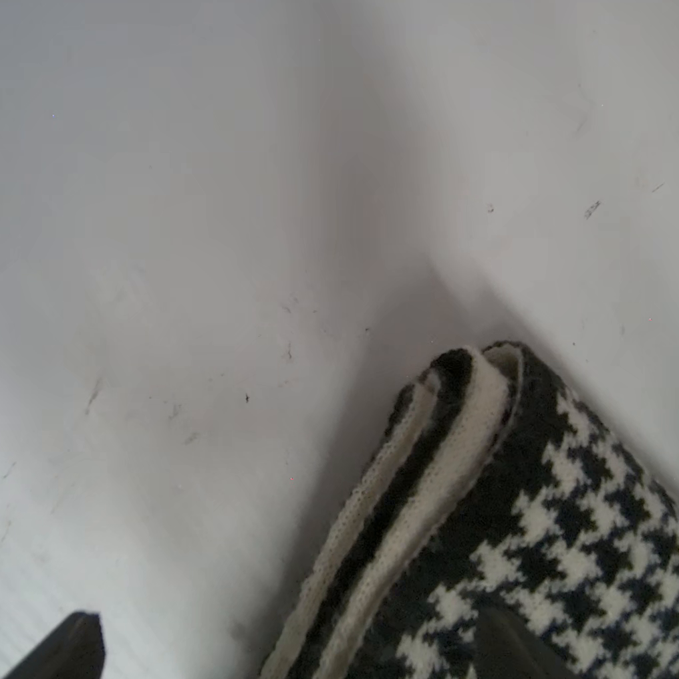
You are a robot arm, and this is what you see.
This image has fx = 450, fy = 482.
[request] Does the black-and-white houndstooth scarf near (506, 506) appear on the left or right relative to the tool tip? Answer in JSON.
[reply] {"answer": "right"}
